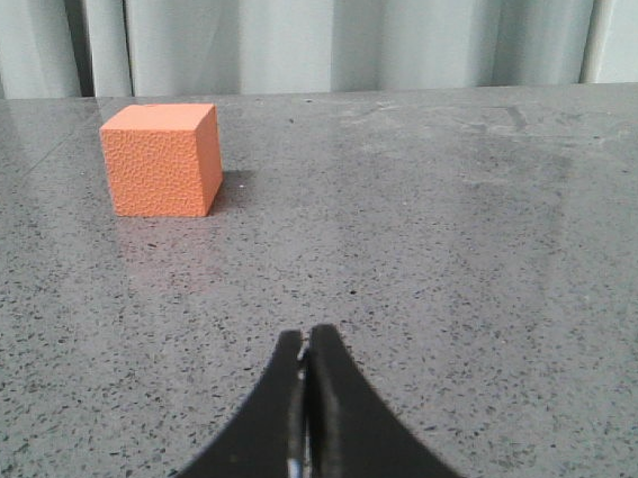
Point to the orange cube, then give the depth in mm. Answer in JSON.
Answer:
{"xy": [161, 160], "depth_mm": 341}

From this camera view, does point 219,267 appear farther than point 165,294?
Yes

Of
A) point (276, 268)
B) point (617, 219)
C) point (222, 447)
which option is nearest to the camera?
point (222, 447)

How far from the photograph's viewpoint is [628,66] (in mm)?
646

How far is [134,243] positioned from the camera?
328mm

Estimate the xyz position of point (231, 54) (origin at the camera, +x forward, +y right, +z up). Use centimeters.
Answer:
(63.6, -10.2, 21.4)

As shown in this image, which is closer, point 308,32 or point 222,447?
point 222,447

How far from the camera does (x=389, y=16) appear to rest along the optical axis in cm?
62.4

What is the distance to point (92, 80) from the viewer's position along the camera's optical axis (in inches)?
25.06

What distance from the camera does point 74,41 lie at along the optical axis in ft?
2.037

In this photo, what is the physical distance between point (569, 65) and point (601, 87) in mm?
44

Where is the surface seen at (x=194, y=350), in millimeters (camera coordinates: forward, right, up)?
(244, -55, -49)

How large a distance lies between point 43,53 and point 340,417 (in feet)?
2.142

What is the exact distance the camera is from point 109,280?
294mm

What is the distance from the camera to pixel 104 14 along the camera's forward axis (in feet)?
1.929

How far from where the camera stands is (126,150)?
33.8 cm

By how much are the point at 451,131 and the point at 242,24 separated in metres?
0.274
